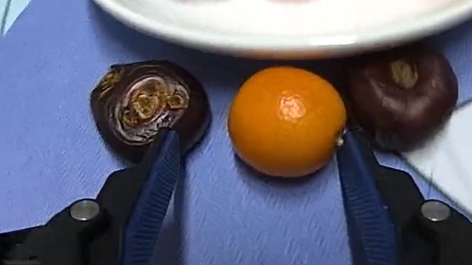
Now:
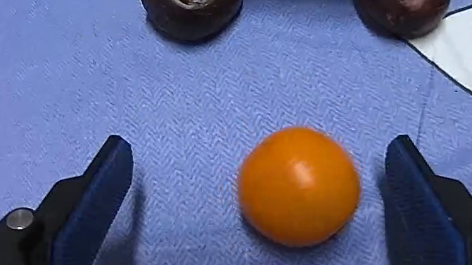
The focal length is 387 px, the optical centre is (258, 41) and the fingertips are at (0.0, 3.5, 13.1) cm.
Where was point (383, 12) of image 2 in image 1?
[372, 129]
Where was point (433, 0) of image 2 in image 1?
[436, 107]
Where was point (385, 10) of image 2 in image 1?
[374, 127]
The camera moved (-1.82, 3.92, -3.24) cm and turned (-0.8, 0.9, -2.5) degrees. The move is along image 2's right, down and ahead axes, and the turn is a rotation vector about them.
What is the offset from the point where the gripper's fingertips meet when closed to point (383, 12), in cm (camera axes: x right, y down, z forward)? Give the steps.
Match in image 1: (372, 129)
Lens distortion: small
With the camera's turn undone = (372, 129) rotated by (0.8, -0.9, 2.5) degrees = (361, 128)
Parallax in y = 128 - 12 = 116 px
Pixels from centre = 128 - 41 = 87 px
Depth = (focal length × move down - pixels from centre × move ahead) / parallax = (387 × 3.92 - 87 × (-3.24)) / 116 = (1517.04 - (-281.88)) / 116 = 1798.92 / 116 = 15.5 cm
Right of the camera ≈ 5.2 cm
Down from the camera ≈ -1.2 cm
Offset = (right, down, depth) - fingertips = (5.2, -1.2, 15.5) - (0.0, 3.5, 13.1) = (5.2, -4.7, 2.4) cm
If I closed now, would that point be between the fingertips? no
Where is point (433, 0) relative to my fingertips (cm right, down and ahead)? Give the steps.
Match in image 1: (436, 107)
Lens distortion: too large to triangulate
Depth by eye ≈ 14.8 cm
Right of the camera ≈ 7.3 cm
Down from the camera ≈ -1.7 cm
Offset = (right, down, depth) - fingertips = (7.3, -1.7, 14.8) - (0.0, 3.5, 13.1) = (7.3, -5.2, 1.7) cm
If I closed now, would that point be between the fingertips? no
